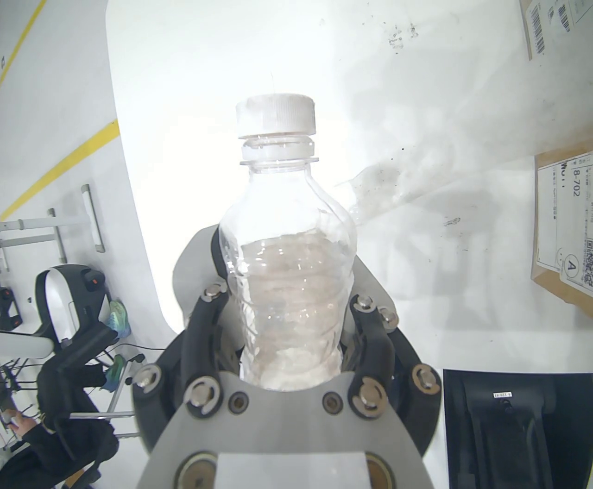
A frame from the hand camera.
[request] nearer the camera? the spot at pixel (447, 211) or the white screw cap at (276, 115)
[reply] Going with the white screw cap at (276, 115).
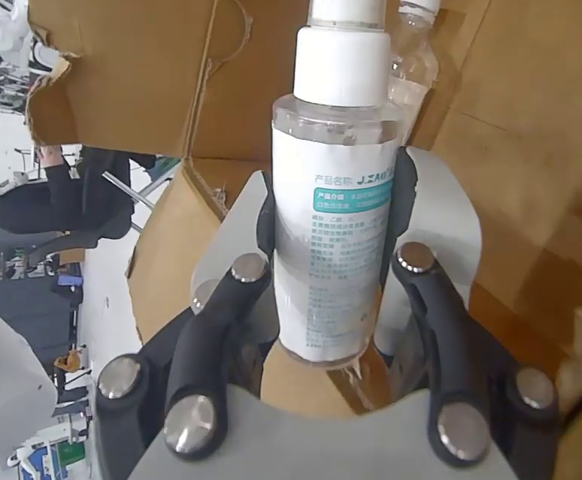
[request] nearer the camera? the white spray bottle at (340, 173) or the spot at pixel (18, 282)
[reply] Going with the white spray bottle at (340, 173).
